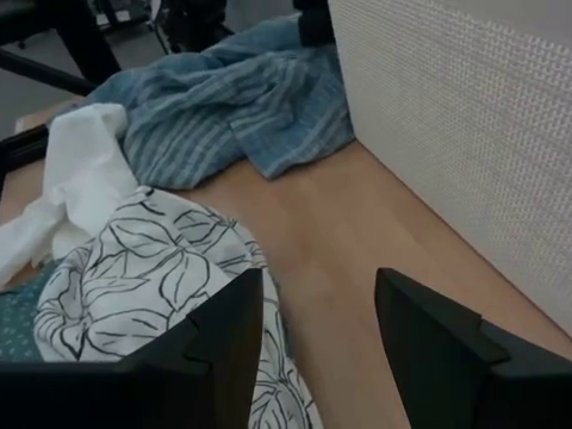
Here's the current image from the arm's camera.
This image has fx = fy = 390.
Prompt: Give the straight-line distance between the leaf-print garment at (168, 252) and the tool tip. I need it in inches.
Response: 6.3 in

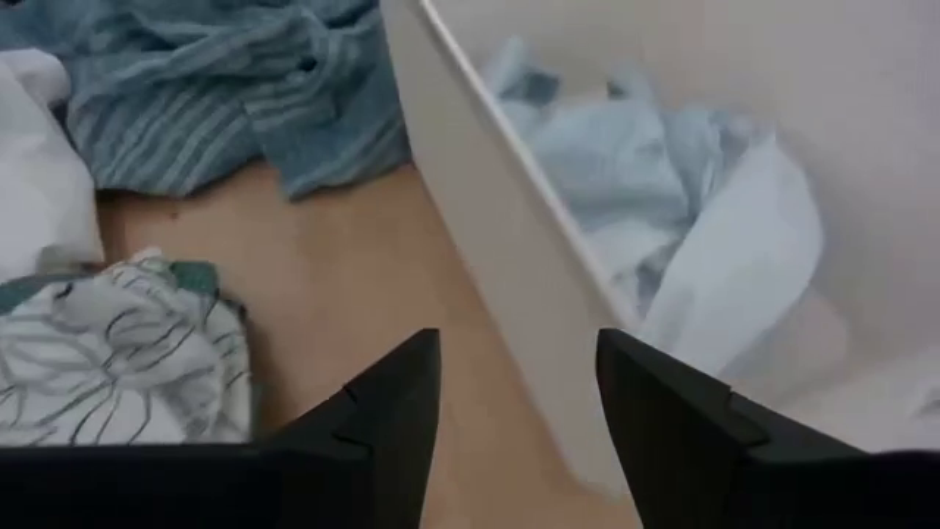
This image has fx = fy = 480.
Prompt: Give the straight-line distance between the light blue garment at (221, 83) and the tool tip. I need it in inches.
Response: 16.5 in

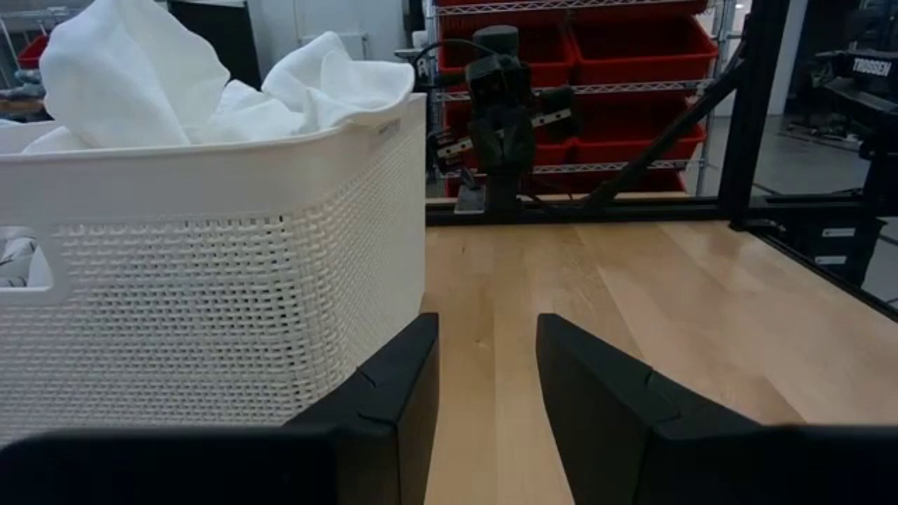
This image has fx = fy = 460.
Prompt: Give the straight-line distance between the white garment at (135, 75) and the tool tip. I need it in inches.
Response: 8.0 in

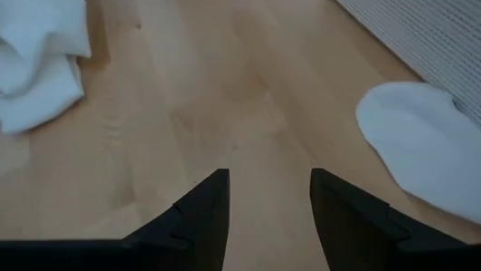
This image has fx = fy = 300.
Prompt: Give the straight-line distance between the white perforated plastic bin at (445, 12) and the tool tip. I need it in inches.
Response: 6.8 in

